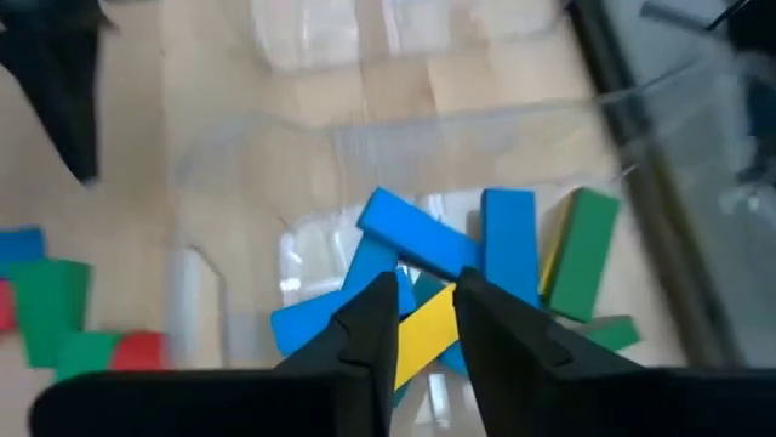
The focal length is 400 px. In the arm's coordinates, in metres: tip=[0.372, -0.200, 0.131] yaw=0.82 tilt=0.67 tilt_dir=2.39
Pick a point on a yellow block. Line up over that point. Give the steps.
Yellow block: at (424, 334)
Going straight down, the gripper lands at: (409, 315)
Gap right in the picture ≈ 0.008 m
Gap up in the picture ≈ -0.010 m
Picture right, in the arm's axes = (cos(yaw), sin(yaw)) = (cos(0.82), sin(0.82)) = (0.682, 0.731)
Picture up, in the arm's axes = (-sin(yaw), cos(yaw)) = (-0.731, 0.682)
Move = gap right × picture right + gap up × picture up = 0.008 × (0.682, 0.731) + (-0.010) × (-0.731, 0.682) = (0.013, -0.001) m
Target = tip + move = (0.372, -0.200) + (0.013, -0.001) = (0.385, -0.201) m
Distance to move = √(0.013² + (-0.001)²) = 0.013 m
Lined up to begin with (within 0.02 m)? 0.013 < 0.02, so yes
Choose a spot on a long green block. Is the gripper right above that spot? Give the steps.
Long green block: at (581, 250)
Going straight down, the gripper lands at: (409, 315)
Gap right in the picture ≈ 0.097 m
Gap up in the picture ≈ 0.035 m
Picture right, in the arm's axes = (cos(yaw), sin(yaw)) = (cos(0.82), sin(0.82)) = (0.682, 0.731)
Picture up, in the arm's axes = (-sin(yaw), cos(yaw)) = (-0.731, 0.682)
Move = gap right × picture right + gap up × picture up = 0.097 × (0.682, 0.731) + 0.035 × (-0.731, 0.682) = (0.041, 0.095) m
Target = tip + move = (0.372, -0.200) + (0.041, 0.095) = (0.413, -0.105) m
Distance to move = √(0.041² + 0.095²) = 0.103 m
Lined up (within 0.02 m)? 0.103 ≥ 0.02, so no
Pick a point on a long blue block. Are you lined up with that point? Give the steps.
Long blue block: at (418, 234)
Going straight down, the gripper lands at: (409, 315)
Gap right in the picture ≈ 0.006 m
Gap up in the picture ≈ 0.044 m
Picture right, in the arm's axes = (cos(yaw), sin(yaw)) = (cos(0.82), sin(0.82)) = (0.682, 0.731)
Picture up, in the arm's axes = (-sin(yaw), cos(yaw)) = (-0.731, 0.682)
Move = gap right × picture right + gap up × picture up = 0.006 × (0.682, 0.731) + 0.044 × (-0.731, 0.682) = (-0.028, 0.034) m
Target = tip + move = (0.372, -0.200) + (-0.028, 0.034) = (0.344, -0.166) m
Distance to move = √((-0.028)² + 0.034²) = 0.044 m
Lined up (within 0.02 m)? 0.044 ≥ 0.02, so no
